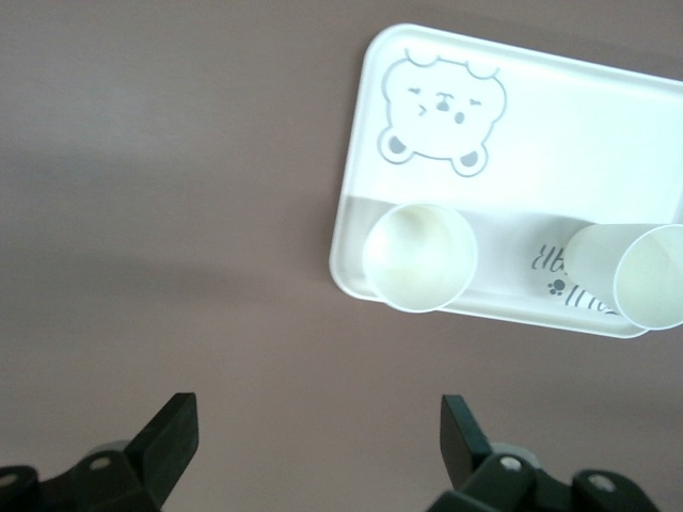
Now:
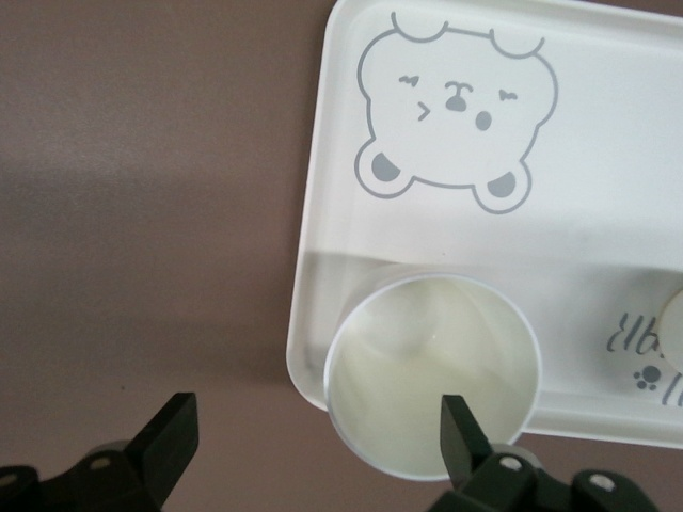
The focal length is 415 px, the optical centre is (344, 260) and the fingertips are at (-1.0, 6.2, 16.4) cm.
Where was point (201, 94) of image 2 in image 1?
[282, 93]
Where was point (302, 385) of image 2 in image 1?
[339, 280]
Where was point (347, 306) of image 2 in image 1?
[370, 230]
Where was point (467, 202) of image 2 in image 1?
[447, 168]
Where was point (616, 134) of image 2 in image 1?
[542, 130]
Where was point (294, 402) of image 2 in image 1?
[333, 294]
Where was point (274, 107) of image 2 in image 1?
[329, 103]
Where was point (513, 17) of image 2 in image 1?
[481, 54]
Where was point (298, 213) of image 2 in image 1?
[341, 171]
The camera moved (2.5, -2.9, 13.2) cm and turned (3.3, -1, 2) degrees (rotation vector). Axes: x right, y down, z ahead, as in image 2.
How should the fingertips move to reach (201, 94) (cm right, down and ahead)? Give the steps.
Same point in image 1: (282, 93)
Lens distortion: small
With the camera's turn undone = (282, 93) rotated by (-3.3, 1, -2) degrees = (285, 123)
Shift in x = 285 − 201 = 84 px
Pixels from centre = 285 − 344 = -59 px
Depth = (focal length × move right − pixels from centre × move ahead) / shift = (415 × 2.5 − (-59) × 13.2) / 84 = (1037.5 − (-778.8)) / 84 = 1816.3 / 84 = 21.6 cm
Right of the camera ≈ -7.6 cm
Down from the camera ≈ -8.8 cm
Offset = (right, down, depth) − fingertips = (-7.6, -8.8, 21.6) − (-1.0, 6.2, 16.4) = (-6.6, -15.0, 5.2) cm
Is that point where the fingertips would close? no
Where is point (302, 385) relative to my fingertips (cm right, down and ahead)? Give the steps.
Same point in image 1: (339, 280)
Lens distortion: small
With the camera's turn undone = (339, 280) rotated by (-3.3, 1, -2) degrees = (347, 304)
Shift in y = 304 − 385 = -81 px
Pixels from centre = 304 − 260 = 44 px
Depth = (focal length × move down − pixels from centre × move ahead) / shift = (415 × (-2.9) − 44 × 13.2) / (-81) = (-1203.5 − 580.8) / (-81) = -1784.3 / (-81) = 22.0 cm
Right of the camera = (x − centre x) × depth / focal length = (302 − 344) × 22.0 / 415 = -2.2 cm
Down from the camera = (y − centre y) × depth / focal length = (385 − 260) × 22.0 / 415 = 6.6 cm
Offset = (right, down, depth) − fingertips = (-2.2, 6.6, 22.0) − (-1.0, 6.2, 16.4) = (-1.2, 0.4, 5.6) cm
Is that point where the fingertips would close? no
